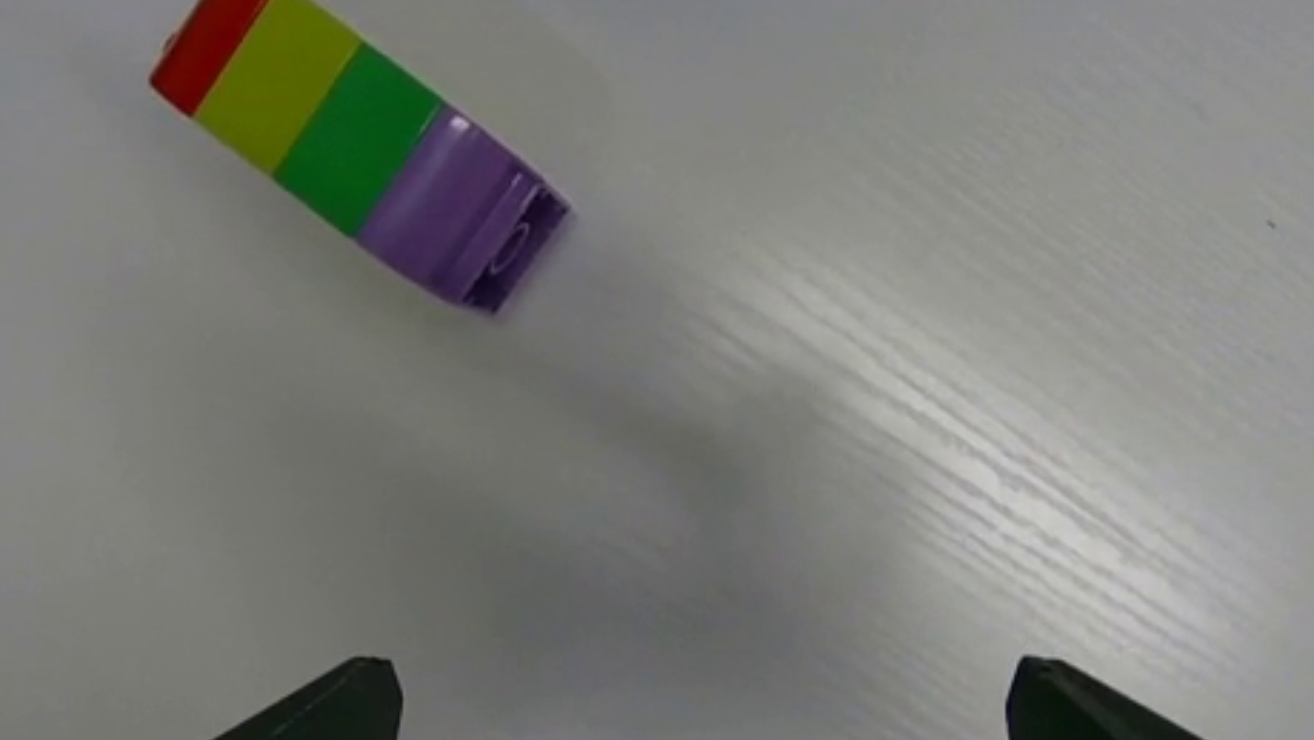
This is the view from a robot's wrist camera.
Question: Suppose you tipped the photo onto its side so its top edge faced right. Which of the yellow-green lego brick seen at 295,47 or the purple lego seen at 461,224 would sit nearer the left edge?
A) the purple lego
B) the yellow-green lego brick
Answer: A

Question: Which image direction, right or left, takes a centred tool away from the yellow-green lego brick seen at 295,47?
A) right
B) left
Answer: A

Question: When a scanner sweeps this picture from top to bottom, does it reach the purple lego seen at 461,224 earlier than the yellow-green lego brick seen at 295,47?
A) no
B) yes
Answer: A

